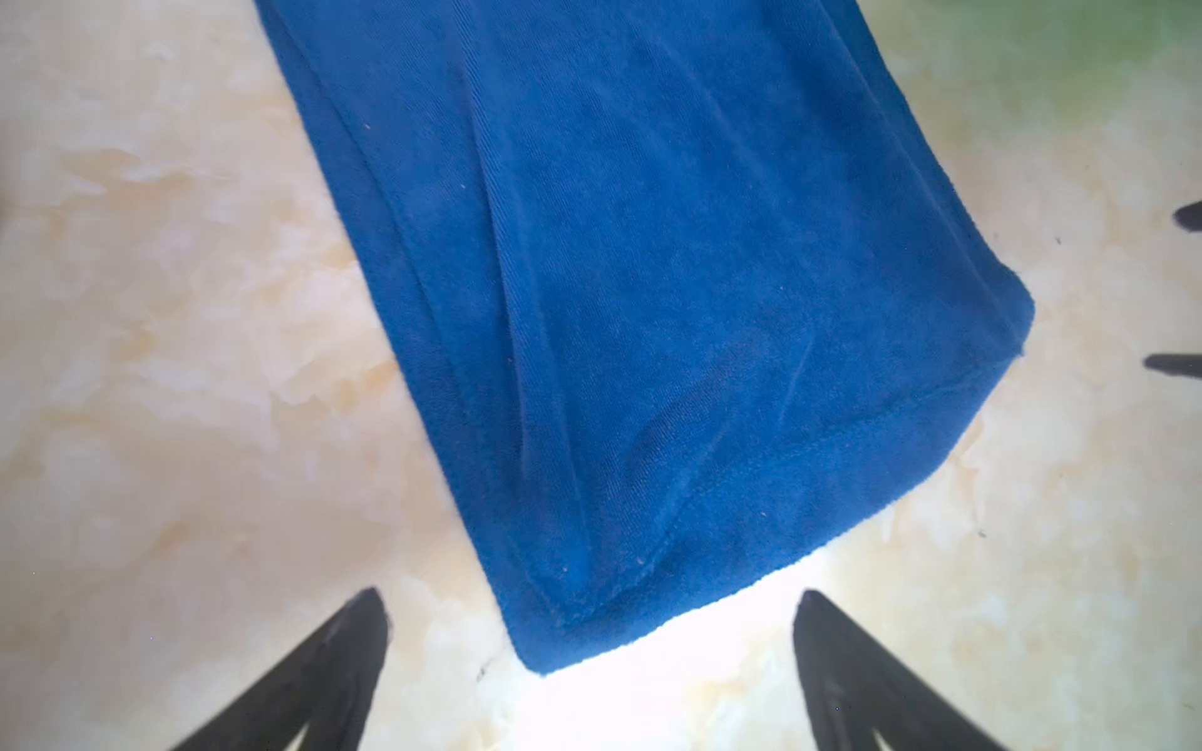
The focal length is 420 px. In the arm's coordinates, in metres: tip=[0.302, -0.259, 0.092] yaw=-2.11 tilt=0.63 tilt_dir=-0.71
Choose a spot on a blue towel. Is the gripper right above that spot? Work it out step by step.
Blue towel: at (703, 308)
Spot straight below the gripper: (556, 537)
Gap right in the picture ≈ 0.067 m
Gap up in the picture ≈ 0.093 m
Picture right, in the arm's axes = (cos(yaw), sin(yaw)) = (cos(-2.11), sin(-2.11)) = (-0.513, -0.858)
Picture up, in the arm's axes = (-sin(yaw), cos(yaw)) = (0.858, -0.513)
Move = gap right × picture right + gap up × picture up = 0.067 × (-0.513, -0.858) + 0.093 × (0.858, -0.513) = (0.045, -0.105) m
Target = tip + move = (0.302, -0.259) + (0.045, -0.105) = (0.347, -0.364) m
Length of the move = √(0.045² + (-0.105)²) = 0.114 m
Lined up (within 0.02 m)? 0.114 ≥ 0.02, so no
